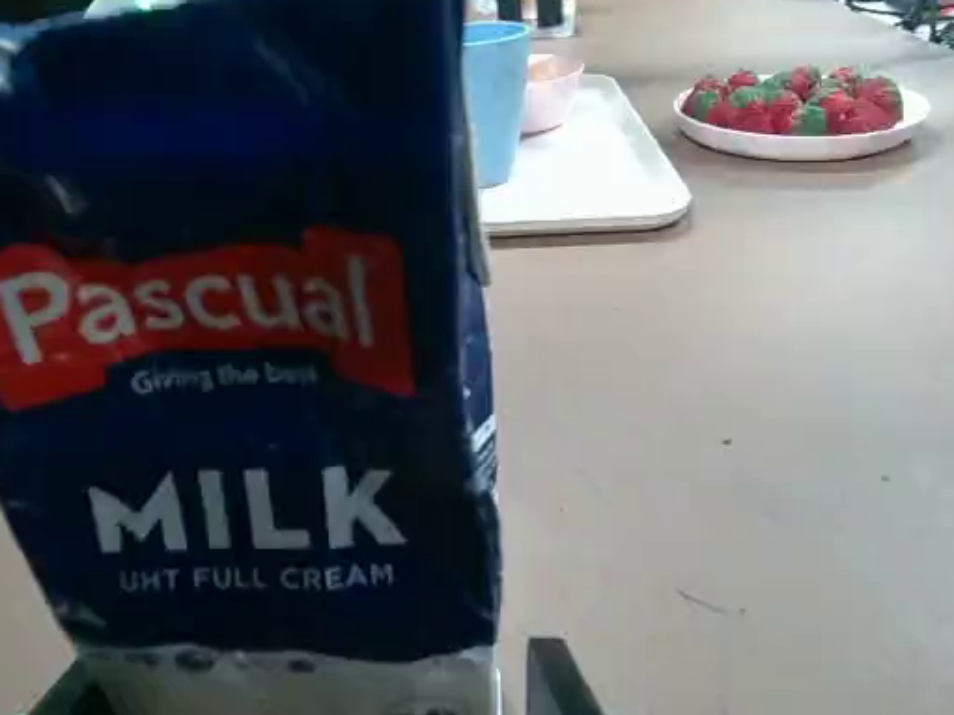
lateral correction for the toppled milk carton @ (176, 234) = left
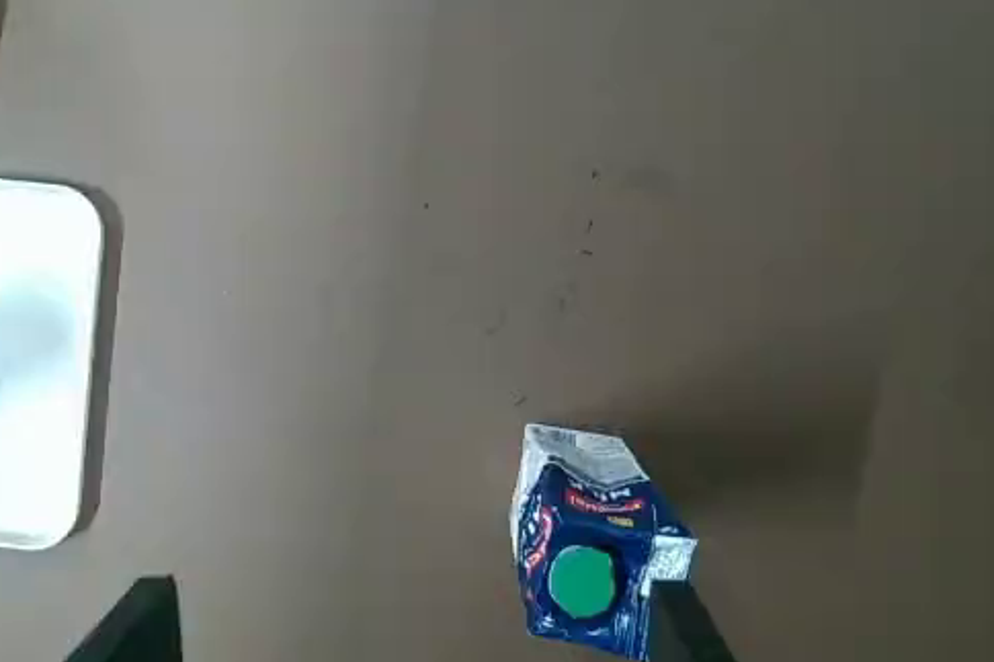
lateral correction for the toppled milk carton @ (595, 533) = right
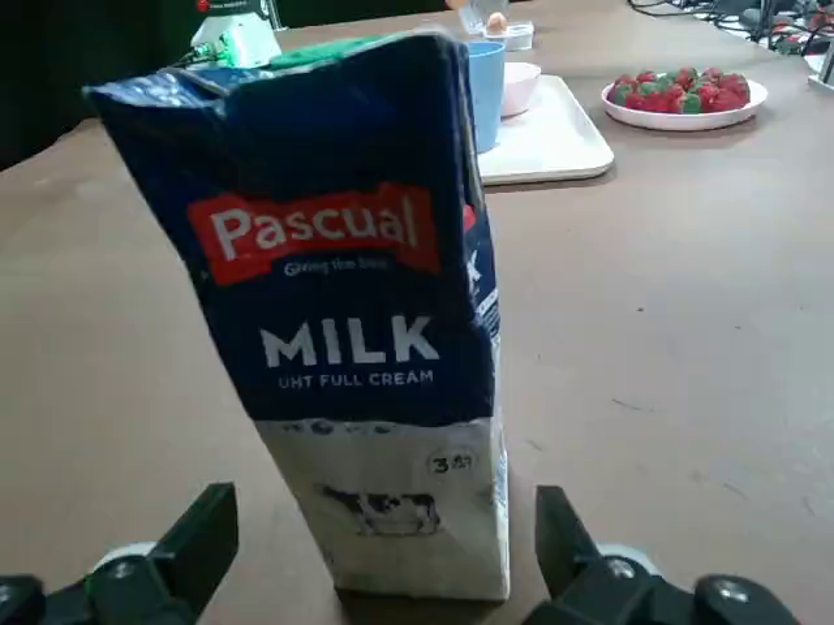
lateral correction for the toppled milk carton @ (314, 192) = left
